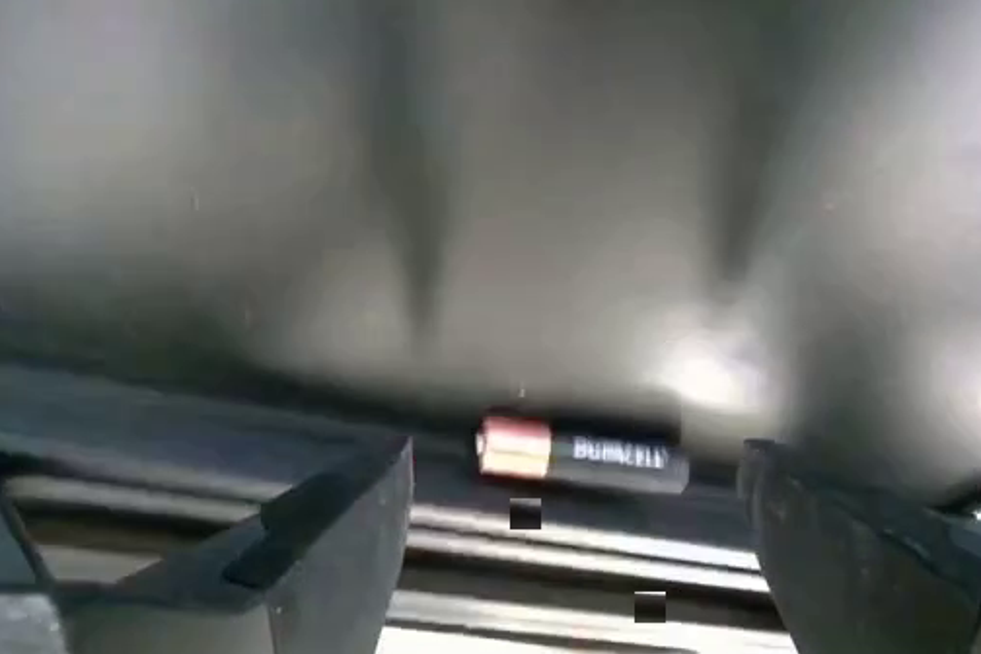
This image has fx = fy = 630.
tool tip to the battery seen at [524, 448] along axis	2.0 cm.
sideways alignment to the battery	Left 0.8 cm.
